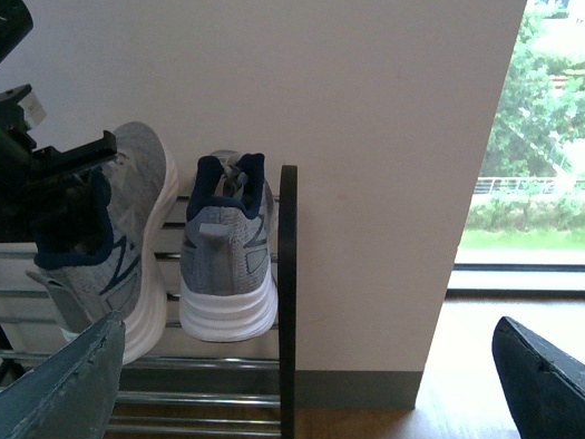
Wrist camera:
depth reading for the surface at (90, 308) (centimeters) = 33
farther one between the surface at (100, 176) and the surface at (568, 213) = surface at (568, 213)
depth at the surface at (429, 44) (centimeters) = 49
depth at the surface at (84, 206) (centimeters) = 31
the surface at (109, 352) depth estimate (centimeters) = 9
